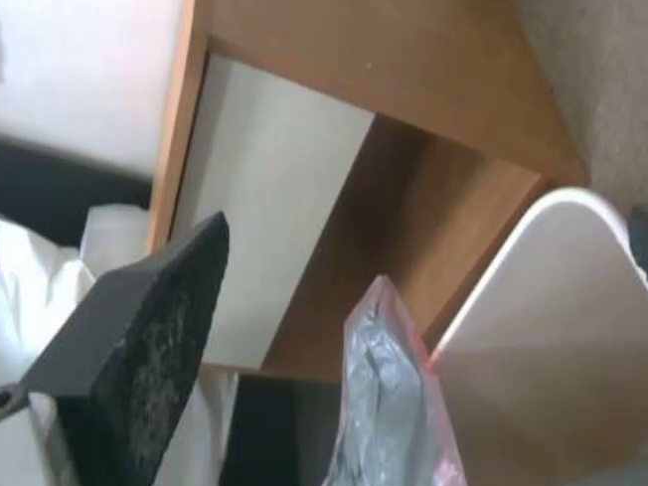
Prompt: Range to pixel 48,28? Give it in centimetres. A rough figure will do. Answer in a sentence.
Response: It's roughly 72 cm from the lens.

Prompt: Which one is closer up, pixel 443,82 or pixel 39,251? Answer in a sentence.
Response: The nearer one is pixel 443,82.

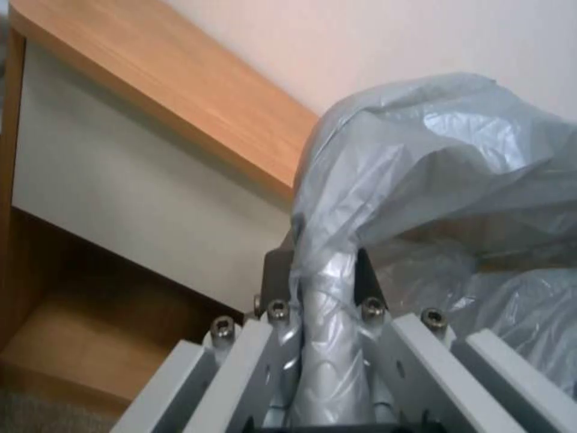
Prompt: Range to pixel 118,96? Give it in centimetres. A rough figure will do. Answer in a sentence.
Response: It's roughly 28 cm from the lens.

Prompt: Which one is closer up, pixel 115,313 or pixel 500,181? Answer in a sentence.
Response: The nearer one is pixel 500,181.

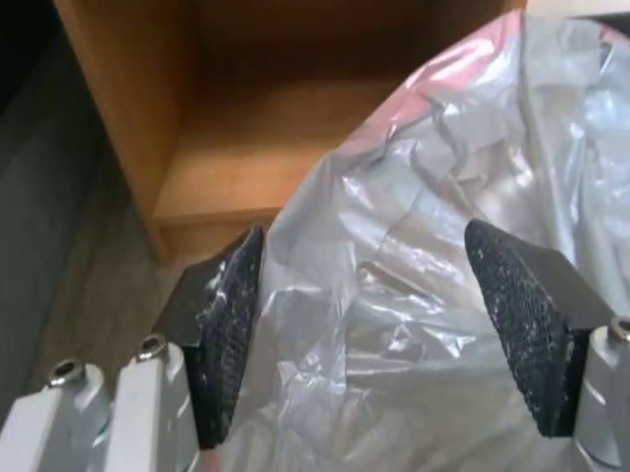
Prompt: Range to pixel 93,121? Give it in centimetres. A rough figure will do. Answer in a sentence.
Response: It's roughly 60 cm from the lens.

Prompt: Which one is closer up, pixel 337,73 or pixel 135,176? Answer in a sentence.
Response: The nearer one is pixel 135,176.

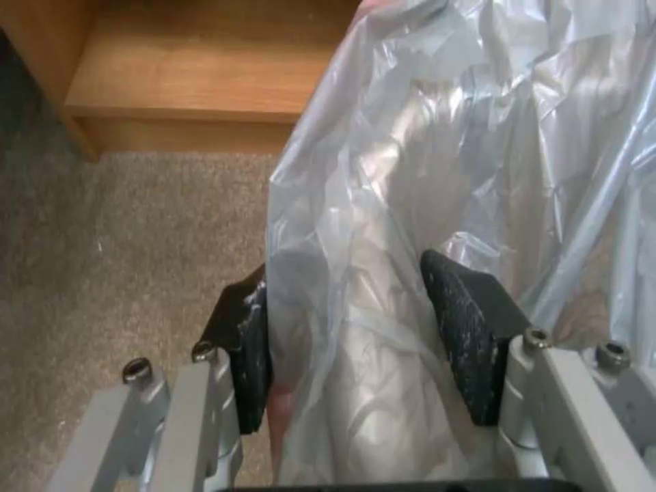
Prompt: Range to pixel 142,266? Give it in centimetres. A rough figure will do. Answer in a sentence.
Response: It's roughly 36 cm from the lens.

